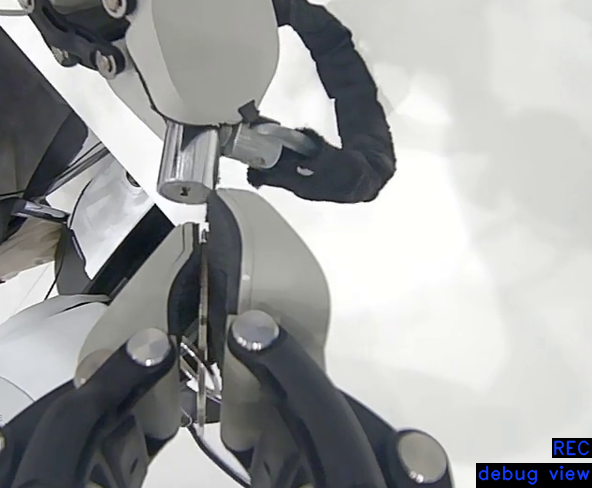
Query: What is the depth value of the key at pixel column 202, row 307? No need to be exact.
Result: 0.11 meters
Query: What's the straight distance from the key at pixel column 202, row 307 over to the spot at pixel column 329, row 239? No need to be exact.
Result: 0.32 meters
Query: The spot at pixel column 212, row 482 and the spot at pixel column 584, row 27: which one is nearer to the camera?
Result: the spot at pixel column 584, row 27
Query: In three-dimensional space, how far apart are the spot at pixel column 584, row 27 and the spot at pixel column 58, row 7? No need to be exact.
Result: 0.33 meters
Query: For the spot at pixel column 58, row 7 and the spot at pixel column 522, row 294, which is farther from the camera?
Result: the spot at pixel column 522, row 294
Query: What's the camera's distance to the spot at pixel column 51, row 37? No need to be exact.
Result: 0.13 meters
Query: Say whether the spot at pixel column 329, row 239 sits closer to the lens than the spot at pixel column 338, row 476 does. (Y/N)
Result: N
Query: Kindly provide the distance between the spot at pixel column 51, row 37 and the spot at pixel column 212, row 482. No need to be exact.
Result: 1.84 meters
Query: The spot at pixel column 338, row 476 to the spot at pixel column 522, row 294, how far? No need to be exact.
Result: 0.37 meters
